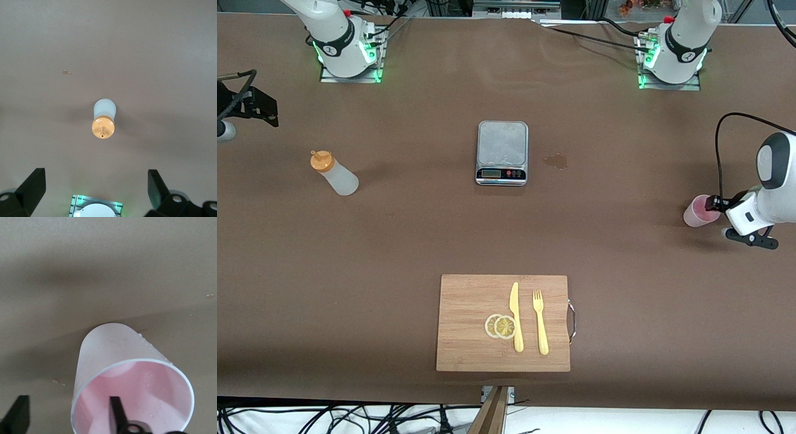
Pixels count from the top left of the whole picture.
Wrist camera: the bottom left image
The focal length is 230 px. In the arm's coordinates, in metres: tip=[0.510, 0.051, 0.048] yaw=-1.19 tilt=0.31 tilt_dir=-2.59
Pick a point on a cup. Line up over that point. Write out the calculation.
Cup: pixel (129, 384)
Where the gripper would land: (68, 365)
Error right in the image ≈ 0.054 m
Error up in the image ≈ -0.011 m
Image right, in the arm's axes = (cos(yaw), sin(yaw)) = (cos(-1.19), sin(-1.19)) = (0.372, -0.928)
Image up, in the arm's axes = (-sin(yaw), cos(yaw)) = (0.928, 0.372)
Move = error right × image right + error up × image up = 0.054 × (0.372, -0.928) + (-0.011) × (0.928, 0.372) = (0.010, -0.054) m
Goal = tip + move = (0.510, 0.051) + (0.010, -0.054) = (0.520, -0.003) m
Distance to move = √(0.010² + (-0.054)²) = 0.055 m
Lined up already (within 0.02 m)? 0.055 ≥ 0.02, so no
